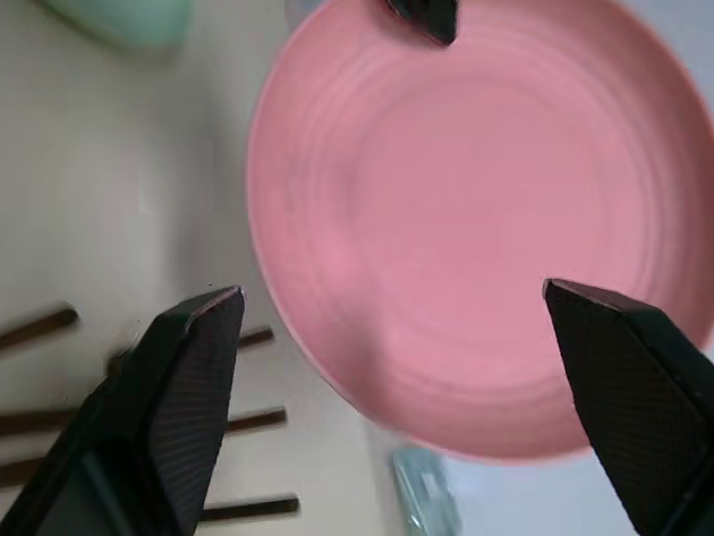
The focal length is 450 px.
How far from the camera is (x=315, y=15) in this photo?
17.7cm

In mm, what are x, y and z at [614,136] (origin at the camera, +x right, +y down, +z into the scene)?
(119, -61, 207)

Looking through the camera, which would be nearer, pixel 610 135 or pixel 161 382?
pixel 161 382

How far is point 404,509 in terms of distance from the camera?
0.503 meters

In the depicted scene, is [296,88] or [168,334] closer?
[168,334]

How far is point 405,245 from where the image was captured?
189mm

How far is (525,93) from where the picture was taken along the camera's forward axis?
0.689 feet

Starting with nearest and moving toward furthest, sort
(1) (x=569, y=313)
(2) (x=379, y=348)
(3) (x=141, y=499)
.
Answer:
(3) (x=141, y=499), (1) (x=569, y=313), (2) (x=379, y=348)

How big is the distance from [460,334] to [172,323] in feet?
0.432

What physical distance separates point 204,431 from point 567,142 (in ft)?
0.654

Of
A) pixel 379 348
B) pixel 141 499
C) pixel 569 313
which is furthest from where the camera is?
pixel 379 348

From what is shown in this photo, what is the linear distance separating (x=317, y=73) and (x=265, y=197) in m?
0.061

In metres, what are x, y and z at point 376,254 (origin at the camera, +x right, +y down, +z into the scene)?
(0.008, -0.006, 0.188)

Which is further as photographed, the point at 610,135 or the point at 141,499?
the point at 610,135

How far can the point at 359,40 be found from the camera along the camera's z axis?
0.192m

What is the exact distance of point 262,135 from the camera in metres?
0.167

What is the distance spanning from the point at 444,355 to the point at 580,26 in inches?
6.28

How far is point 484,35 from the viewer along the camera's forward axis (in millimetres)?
205

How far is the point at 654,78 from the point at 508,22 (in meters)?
0.070

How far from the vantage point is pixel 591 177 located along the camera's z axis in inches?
8.04

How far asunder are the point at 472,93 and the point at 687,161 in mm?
99

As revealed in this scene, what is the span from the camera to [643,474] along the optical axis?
0.070 m

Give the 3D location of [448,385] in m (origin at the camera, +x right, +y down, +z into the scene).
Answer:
(0.035, 0.045, 0.173)
